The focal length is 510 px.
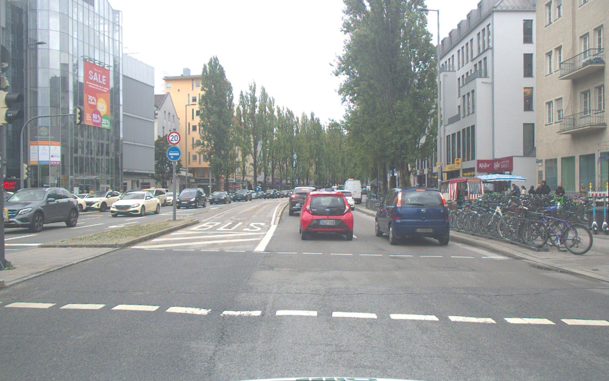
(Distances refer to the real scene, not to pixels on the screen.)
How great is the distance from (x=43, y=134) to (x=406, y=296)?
53.2 metres

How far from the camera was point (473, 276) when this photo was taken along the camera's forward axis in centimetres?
917

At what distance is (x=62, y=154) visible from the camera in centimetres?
5337

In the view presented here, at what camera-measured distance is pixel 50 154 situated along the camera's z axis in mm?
52404

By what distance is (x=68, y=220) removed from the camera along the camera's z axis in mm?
21860

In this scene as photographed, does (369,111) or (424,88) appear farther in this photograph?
(369,111)

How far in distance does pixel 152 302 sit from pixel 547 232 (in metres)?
10.2

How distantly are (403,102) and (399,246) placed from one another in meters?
33.9

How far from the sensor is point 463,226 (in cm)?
1796

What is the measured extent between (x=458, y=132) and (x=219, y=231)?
4786 cm

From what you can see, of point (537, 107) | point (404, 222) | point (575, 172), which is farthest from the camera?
point (537, 107)

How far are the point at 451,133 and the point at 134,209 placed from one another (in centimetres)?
4394

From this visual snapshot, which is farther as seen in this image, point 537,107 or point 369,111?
point 369,111

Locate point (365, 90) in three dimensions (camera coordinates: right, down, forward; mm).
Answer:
(5665, -9433, 52100)

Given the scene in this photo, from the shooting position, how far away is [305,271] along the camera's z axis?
9.61 metres

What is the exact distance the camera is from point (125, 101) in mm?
74861

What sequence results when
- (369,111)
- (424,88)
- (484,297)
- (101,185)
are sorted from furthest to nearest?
(101,185) > (369,111) > (424,88) > (484,297)

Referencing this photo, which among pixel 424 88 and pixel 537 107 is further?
pixel 424 88

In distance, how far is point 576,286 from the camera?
8.35m

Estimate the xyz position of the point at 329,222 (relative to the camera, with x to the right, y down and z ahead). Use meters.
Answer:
(0.60, 1.00, 15.30)

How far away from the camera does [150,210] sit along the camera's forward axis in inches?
1264

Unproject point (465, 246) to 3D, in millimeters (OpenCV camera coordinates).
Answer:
(4258, 1533, 14016)

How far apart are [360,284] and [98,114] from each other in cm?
5759
